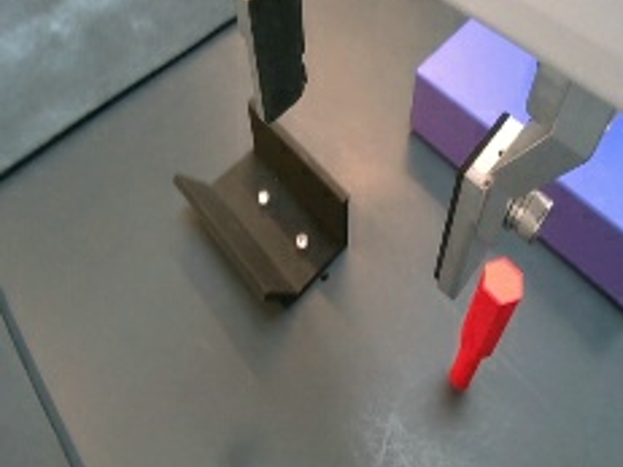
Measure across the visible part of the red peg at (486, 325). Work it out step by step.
Real span ≈ 2.2 cm
Endpoints: (464, 317), (502, 331)
Span in pixels = √((502 − 464)² + (331 − 317)²) = 40 px
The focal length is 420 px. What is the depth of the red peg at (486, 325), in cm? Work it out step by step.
Depth = focal length × real span / span in pixels = 420 × 2.2 / 40 = 23.1 cm
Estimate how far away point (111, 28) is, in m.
0.430
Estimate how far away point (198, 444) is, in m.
0.289
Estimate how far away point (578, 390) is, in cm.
30.3
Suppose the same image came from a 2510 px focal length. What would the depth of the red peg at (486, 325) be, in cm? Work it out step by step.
Depth = focal length × real span / span in pixels = 2510 × 2.2 / 40 = 138.1 cm
